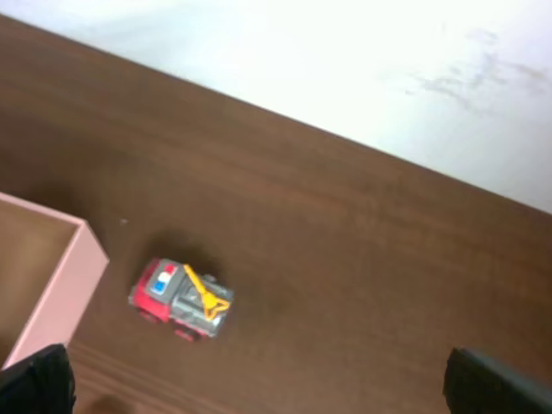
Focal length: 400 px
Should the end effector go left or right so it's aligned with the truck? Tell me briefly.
Hmm, left.
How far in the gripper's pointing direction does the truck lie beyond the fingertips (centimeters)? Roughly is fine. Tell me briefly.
25 centimetres ahead.
